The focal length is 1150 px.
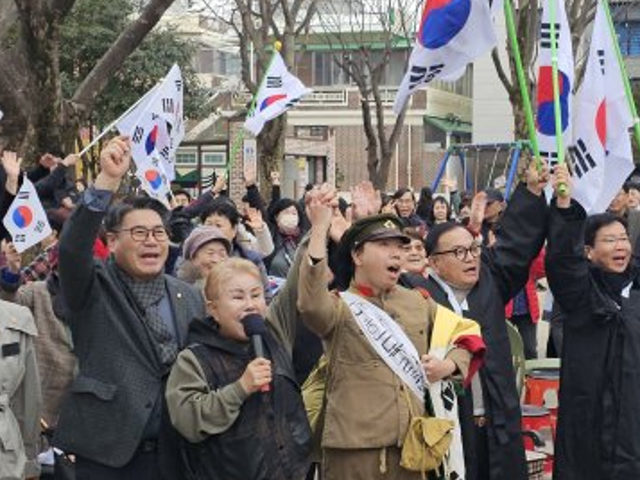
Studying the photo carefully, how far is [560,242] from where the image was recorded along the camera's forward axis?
17.0 feet

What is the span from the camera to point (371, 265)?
463 cm

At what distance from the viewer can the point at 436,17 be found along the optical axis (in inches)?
226

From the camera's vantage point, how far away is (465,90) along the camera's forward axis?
4954 centimetres

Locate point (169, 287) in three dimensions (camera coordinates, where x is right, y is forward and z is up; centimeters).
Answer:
(-60, 465, -19)

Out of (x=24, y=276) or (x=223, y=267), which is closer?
(x=223, y=267)

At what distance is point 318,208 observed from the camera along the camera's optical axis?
4.41 m

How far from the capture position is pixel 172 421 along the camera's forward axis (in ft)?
13.5

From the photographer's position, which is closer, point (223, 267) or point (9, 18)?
point (223, 267)

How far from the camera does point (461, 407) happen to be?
16.6 ft

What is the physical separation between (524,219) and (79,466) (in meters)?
2.24

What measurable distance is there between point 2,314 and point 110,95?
25263 millimetres

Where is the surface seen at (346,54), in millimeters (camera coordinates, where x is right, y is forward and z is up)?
(727, 30680, 4910)

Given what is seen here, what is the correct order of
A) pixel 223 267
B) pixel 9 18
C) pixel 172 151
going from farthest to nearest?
pixel 9 18
pixel 172 151
pixel 223 267

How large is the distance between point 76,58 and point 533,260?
22.9 metres

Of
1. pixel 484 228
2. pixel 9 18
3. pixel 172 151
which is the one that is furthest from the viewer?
pixel 9 18

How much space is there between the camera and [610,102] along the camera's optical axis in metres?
5.83

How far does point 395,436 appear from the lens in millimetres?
4493

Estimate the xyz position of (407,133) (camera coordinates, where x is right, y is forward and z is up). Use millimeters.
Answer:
(3599, 47043, 4347)

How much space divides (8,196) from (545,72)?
397 centimetres

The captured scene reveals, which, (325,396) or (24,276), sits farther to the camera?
(24,276)

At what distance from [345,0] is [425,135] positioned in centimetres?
1917

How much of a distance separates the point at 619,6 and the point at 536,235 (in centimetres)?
2353
